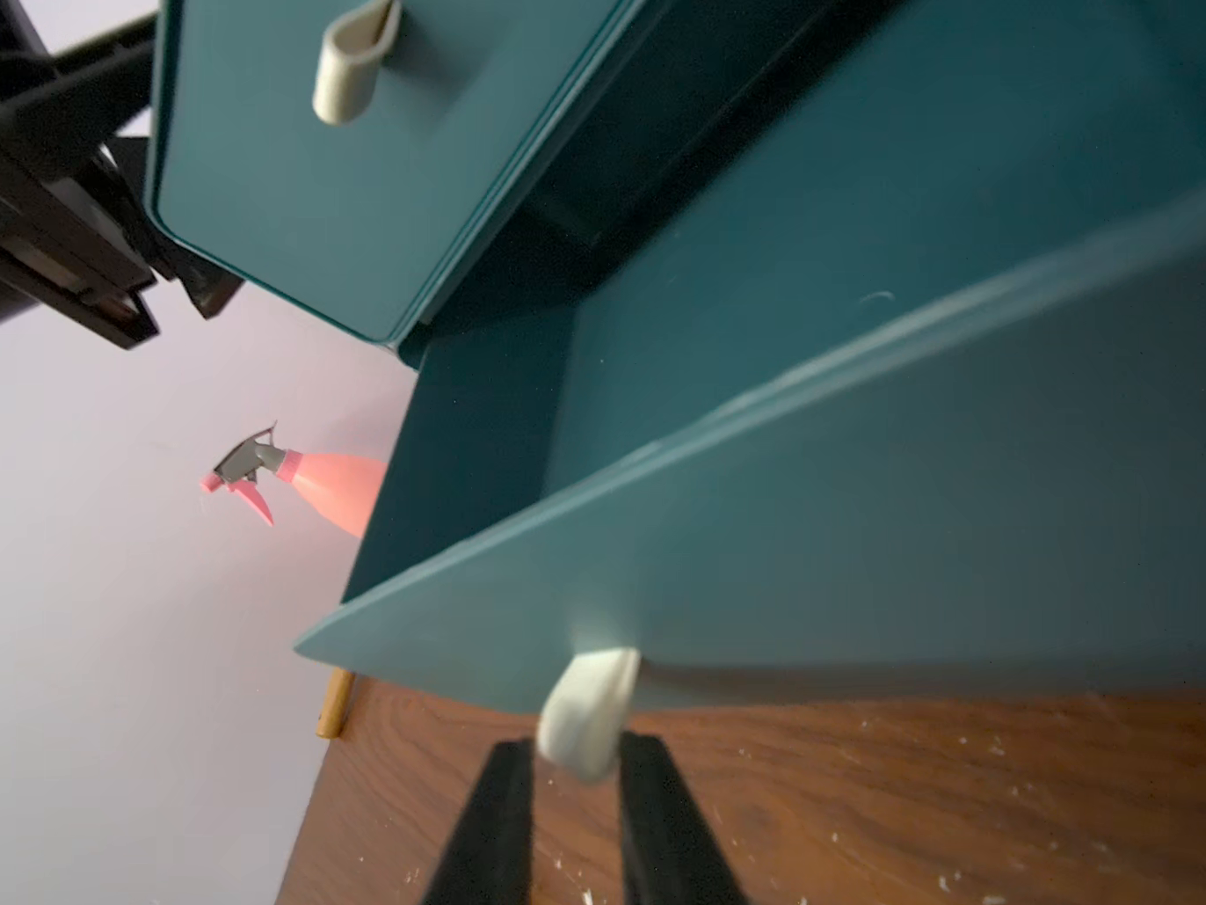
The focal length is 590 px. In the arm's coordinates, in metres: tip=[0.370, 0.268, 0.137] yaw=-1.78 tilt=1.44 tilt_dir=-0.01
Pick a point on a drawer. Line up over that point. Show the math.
Drawer: at (349, 212)
Spot straight below the gripper: (951, 903)
Error right in the picture ≈ 0.006 m (measured in the arm's xy plane; from this camera angle, the point appears left of the landing spot)
Error up in the picture ≈ 0.113 m
Picture right, in the arm's axes = (cos(yaw), sin(yaw)) = (cos(-1.78), sin(-1.78)) = (-0.208, -0.978)
Picture up, in the arm's axes = (-sin(yaw), cos(yaw)) = (0.978, -0.208)
Move = error right * picture right + error up * picture up = 0.006 * (-0.208, -0.978) + 0.113 * (0.978, -0.208) = (0.109, -0.029) m
Goal = tip + move = (0.370, 0.268) + (0.109, -0.029) = (0.479, 0.239) m
Distance to move = sqrt(0.109^2 + (-0.029)^2) = 0.113 m
Lined up already (within 0.02 m)? 0.113 >= 0.02, so no
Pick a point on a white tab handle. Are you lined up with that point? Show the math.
White tab handle: at (360, 36)
Spot straight below the gripper: (951, 903)
Error right in the picture ≈ 0.047 m (measured in the arm's xy plane; from this camera angle, the point appears left of the landing spot)
Error up in the picture ≈ 0.090 m
Picture right, in the arm's axes = (cos(yaw), sin(yaw)) = (cos(-1.78), sin(-1.78)) = (-0.208, -0.978)
Picture up, in the arm's axes = (-sin(yaw), cos(yaw)) = (0.978, -0.208)
Move = error right * picture right + error up * picture up = 0.047 * (-0.208, -0.978) + 0.090 * (0.978, -0.208) = (0.078, -0.065) m
Goal = tip + move = (0.370, 0.268) + (0.078, -0.065) = (0.448, 0.203) m
Distance to move = sqrt(0.078^2 + (-0.065)^2) = 0.102 m
Lined up (within 0.02 m)? 0.102 >= 0.02, so no
